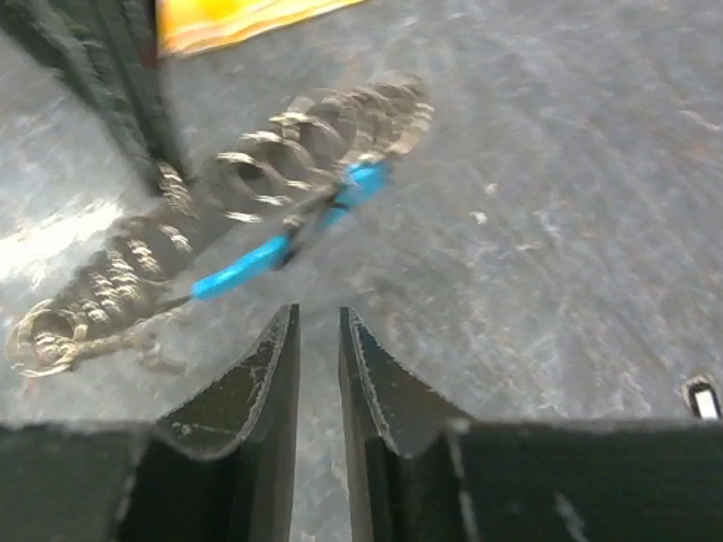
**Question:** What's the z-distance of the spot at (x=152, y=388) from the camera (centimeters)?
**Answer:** Approximately 35.6 centimeters.

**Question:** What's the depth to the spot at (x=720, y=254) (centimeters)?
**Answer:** Maybe 48.6 centimeters.

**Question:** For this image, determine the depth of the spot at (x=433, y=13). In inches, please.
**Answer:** The depth is 17.5 inches.

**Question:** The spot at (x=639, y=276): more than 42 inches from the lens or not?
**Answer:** nope

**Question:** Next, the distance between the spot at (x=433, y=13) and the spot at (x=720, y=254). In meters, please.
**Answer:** About 0.306 meters.

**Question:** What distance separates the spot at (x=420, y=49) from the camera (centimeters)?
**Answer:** It's 43.7 centimeters away.

